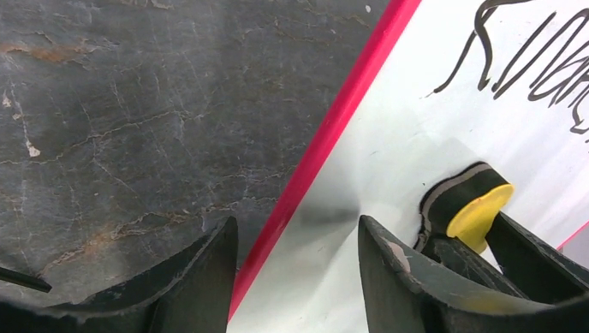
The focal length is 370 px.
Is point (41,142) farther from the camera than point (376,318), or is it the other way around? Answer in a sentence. Point (41,142) is further away.
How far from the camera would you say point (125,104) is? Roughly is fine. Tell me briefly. 0.21 m, roughly.
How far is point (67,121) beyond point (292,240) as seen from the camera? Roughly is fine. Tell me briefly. About 0.06 m further away.
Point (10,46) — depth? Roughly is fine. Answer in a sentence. The camera is 0.18 m from point (10,46).
